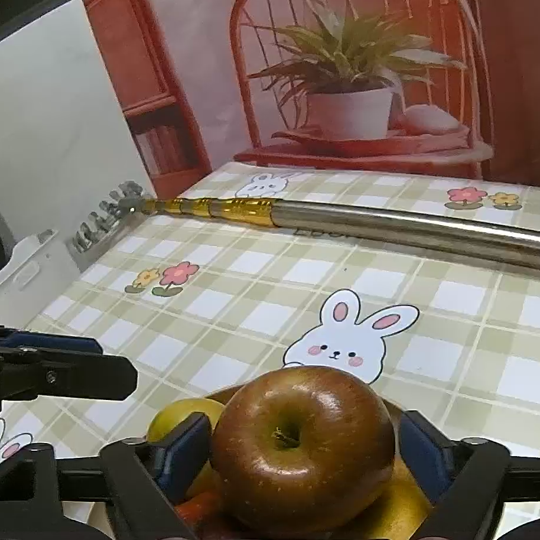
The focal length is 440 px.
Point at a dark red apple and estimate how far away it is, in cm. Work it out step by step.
Position in the image: (303, 440)
Endpoints: (213, 467), (394, 432)
Size in pixels = √((394 - 213)² + (467 - 432)²) = 184 px
Physical size ≈ 5.4 cm
Depth = focal length × physical size / size in pixels = 440 × 5.4 / 184 = 12.9 cm
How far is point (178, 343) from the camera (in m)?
0.348
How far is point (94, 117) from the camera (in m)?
1.133
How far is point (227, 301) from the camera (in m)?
0.376
